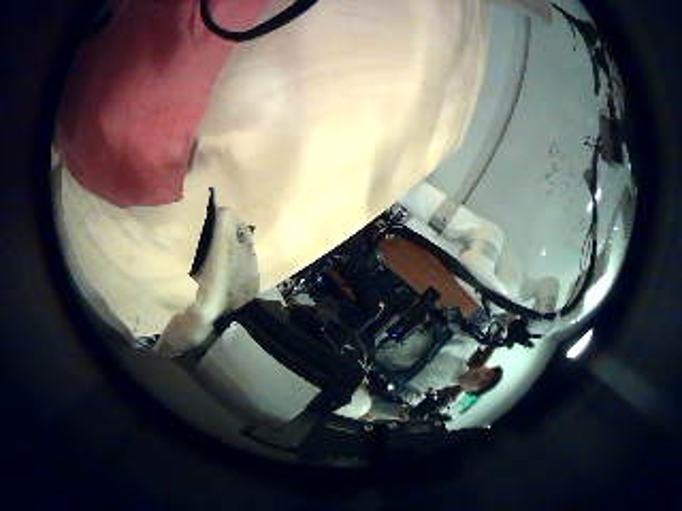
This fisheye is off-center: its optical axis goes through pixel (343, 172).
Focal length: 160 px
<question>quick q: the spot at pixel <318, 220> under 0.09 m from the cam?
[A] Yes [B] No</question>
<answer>B</answer>
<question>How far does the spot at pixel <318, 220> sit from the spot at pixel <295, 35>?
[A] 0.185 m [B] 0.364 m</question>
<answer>A</answer>
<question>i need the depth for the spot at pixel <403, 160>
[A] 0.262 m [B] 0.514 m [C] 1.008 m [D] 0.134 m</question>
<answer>A</answer>
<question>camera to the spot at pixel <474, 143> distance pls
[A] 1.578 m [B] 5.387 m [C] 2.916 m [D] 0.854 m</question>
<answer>D</answer>
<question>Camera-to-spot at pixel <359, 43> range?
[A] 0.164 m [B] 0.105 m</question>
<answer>B</answer>
